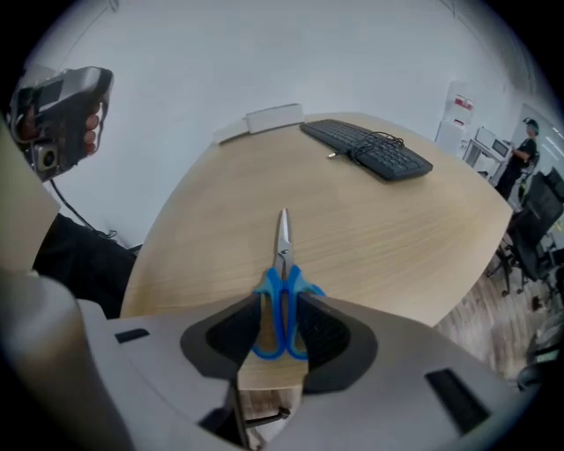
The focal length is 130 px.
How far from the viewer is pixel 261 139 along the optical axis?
16.29 inches

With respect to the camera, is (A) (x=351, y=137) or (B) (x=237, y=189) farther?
(A) (x=351, y=137)

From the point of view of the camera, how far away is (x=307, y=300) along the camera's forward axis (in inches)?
3.24

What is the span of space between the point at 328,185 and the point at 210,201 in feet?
0.675

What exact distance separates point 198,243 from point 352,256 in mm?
189

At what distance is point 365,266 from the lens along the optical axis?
10.8 cm

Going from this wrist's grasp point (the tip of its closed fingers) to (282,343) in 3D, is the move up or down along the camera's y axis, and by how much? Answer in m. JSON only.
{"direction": "down", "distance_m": 0.042}

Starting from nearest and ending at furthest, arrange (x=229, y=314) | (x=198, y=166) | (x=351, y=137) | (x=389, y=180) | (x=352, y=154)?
1. (x=229, y=314)
2. (x=389, y=180)
3. (x=352, y=154)
4. (x=351, y=137)
5. (x=198, y=166)

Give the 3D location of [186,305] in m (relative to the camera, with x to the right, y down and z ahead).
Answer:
(-0.103, 0.083, 0.114)

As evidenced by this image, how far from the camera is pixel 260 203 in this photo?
190 millimetres

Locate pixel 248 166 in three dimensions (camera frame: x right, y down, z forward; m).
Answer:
(-0.075, -0.140, 0.283)

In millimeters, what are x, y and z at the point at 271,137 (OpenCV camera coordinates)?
(-35, -312, 406)

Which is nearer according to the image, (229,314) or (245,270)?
(229,314)

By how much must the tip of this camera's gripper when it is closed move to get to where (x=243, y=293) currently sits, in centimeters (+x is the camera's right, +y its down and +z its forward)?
(-2.9, 0.9, 0.9)

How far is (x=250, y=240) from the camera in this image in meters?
0.153

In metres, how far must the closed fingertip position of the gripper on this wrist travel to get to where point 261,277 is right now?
0.022

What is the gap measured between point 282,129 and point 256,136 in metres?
0.113

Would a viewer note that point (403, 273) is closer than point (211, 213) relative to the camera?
Yes

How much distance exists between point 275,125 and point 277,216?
531 mm

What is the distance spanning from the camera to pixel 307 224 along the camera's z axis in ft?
0.497

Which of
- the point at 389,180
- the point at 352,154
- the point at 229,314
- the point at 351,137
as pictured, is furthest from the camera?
the point at 351,137

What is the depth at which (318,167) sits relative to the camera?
8.86 inches

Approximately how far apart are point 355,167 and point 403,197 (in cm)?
9.7

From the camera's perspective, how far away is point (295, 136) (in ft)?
1.230

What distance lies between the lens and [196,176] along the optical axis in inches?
12.81

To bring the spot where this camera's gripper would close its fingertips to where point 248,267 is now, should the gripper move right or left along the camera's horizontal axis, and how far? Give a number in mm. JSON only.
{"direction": "left", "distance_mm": 28}

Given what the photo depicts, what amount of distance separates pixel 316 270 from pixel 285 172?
0.187 meters
